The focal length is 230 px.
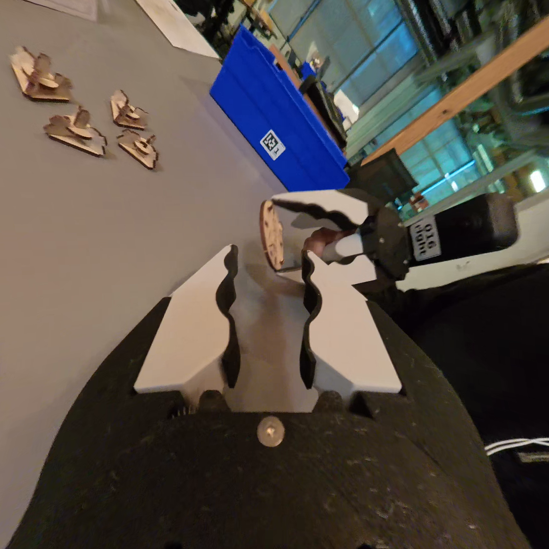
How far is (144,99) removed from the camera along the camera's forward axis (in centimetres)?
24.9

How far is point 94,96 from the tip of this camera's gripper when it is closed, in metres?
0.212

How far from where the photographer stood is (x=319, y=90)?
133.4 centimetres

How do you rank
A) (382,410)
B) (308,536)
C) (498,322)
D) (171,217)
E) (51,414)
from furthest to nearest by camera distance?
(498,322) > (171,217) > (51,414) > (382,410) > (308,536)

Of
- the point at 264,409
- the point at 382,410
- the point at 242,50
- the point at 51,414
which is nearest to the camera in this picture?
the point at 382,410

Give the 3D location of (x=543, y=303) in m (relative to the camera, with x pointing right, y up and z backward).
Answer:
(0.287, -0.031, -0.246)

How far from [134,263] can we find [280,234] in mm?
106

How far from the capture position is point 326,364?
0.068m

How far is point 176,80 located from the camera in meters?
0.326

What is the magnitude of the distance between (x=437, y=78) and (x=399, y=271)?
236.85 inches

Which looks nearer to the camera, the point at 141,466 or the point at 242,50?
the point at 141,466

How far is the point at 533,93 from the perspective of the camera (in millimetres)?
2726

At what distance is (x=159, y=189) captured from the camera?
7.93 inches

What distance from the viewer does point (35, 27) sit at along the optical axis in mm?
185

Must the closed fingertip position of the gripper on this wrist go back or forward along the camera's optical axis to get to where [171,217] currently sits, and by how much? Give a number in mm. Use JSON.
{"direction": "forward", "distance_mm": 44}

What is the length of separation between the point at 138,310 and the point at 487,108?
5.503 meters

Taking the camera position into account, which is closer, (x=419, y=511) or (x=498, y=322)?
(x=419, y=511)

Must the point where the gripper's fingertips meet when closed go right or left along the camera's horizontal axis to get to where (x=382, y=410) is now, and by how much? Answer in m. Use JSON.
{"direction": "right", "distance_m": 0.027}

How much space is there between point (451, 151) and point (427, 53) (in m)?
1.813

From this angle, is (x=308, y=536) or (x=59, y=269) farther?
(x=59, y=269)

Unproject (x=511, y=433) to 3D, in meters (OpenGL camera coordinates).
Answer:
(0.201, -0.134, -0.195)

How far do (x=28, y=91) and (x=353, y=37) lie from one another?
6.615 metres

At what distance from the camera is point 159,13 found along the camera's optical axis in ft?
1.302

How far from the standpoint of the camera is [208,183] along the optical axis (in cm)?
26.3

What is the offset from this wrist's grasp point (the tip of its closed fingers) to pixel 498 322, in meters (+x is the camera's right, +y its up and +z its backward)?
(0.250, -0.068, -0.104)

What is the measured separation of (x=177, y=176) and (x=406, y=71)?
6.563 metres

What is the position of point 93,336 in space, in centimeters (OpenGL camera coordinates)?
(-9.3, -3.2, -11.8)
